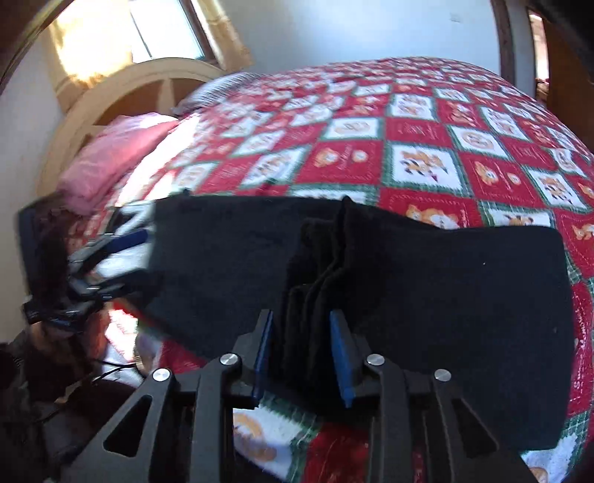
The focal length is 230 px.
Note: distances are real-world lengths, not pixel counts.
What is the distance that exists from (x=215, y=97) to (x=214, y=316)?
1.355 meters

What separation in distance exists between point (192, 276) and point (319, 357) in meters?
0.141

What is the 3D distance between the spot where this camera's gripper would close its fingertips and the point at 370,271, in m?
0.053

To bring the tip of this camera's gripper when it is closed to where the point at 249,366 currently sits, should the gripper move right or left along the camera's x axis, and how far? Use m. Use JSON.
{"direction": "left", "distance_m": 0.019}

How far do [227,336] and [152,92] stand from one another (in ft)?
5.187

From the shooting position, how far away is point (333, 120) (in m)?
0.338

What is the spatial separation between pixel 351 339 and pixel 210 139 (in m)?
0.539

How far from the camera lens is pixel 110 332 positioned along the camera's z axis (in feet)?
0.813

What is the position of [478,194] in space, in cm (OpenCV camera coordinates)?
(17.0, -5.7, 16.1)

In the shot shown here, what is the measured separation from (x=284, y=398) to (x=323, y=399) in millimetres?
27

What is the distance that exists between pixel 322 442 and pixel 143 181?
0.630 m

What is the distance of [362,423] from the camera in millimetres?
100

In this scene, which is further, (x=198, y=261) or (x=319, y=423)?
(x=198, y=261)

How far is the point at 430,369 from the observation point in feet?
0.316

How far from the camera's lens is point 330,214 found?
17.1 cm

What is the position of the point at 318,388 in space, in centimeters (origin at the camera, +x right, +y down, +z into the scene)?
(1.2, 8.1, 12.2)

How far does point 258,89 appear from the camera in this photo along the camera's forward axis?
82.1cm

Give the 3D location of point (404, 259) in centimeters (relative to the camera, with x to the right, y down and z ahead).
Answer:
(6.9, 0.3, 13.8)

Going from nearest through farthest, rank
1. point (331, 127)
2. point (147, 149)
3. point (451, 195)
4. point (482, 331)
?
point (482, 331), point (451, 195), point (331, 127), point (147, 149)

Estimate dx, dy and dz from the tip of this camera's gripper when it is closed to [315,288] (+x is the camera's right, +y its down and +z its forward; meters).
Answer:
(0.009, -0.015, 0.017)

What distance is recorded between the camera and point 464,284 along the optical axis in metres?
0.111

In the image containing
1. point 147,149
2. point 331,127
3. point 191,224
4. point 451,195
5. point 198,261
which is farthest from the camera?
point 147,149

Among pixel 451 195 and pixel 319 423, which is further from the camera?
pixel 451 195

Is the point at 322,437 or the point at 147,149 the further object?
the point at 147,149

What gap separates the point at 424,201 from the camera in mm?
175

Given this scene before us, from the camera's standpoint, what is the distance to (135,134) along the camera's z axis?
2.120 ft

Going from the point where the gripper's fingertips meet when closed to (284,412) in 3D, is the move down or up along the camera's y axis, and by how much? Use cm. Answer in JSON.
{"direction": "down", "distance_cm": 6.8}
